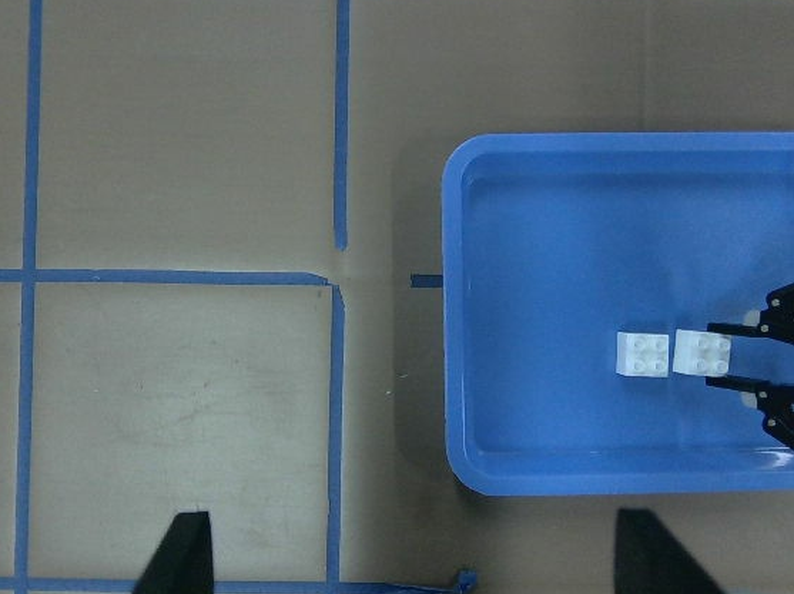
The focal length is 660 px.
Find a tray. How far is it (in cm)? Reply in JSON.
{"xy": [548, 408], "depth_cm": 51.4}
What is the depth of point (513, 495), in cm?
48.4
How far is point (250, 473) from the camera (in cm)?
52.0
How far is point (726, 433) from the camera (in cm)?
51.5
